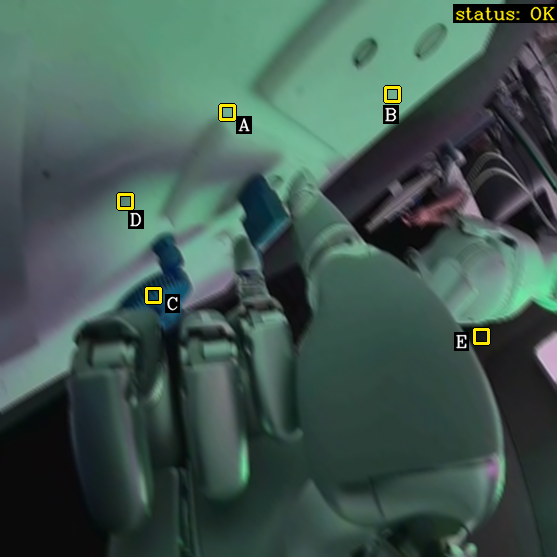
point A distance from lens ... 8.3 cm.
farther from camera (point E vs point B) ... Point E.
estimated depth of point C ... 15.1 cm.
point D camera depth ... 8.4 cm.
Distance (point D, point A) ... 4.8 cm.
